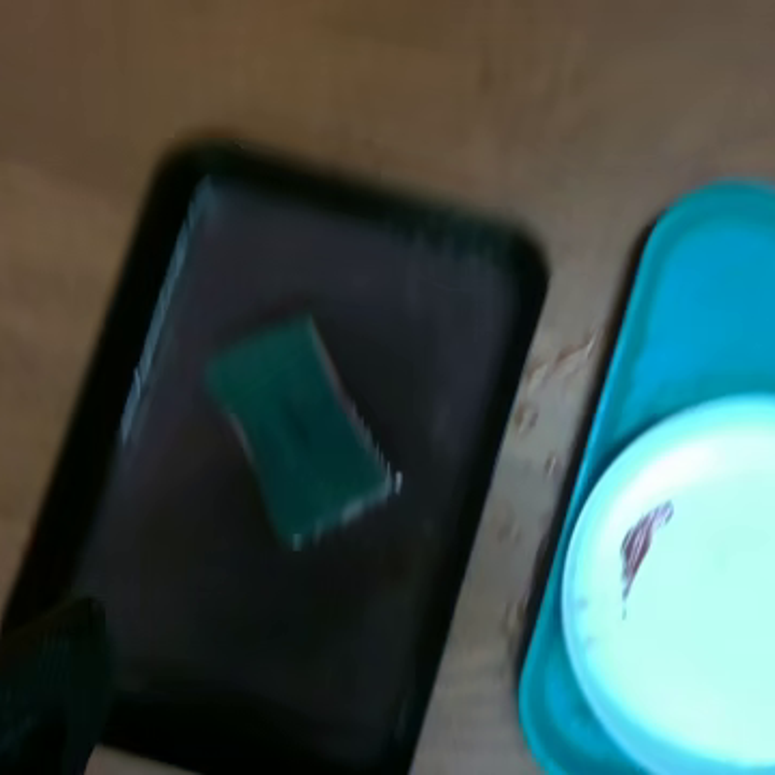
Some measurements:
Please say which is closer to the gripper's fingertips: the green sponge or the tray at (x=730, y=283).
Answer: green sponge
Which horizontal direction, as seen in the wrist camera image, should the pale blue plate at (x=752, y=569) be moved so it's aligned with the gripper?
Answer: left
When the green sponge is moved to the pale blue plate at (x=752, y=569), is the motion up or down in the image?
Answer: down
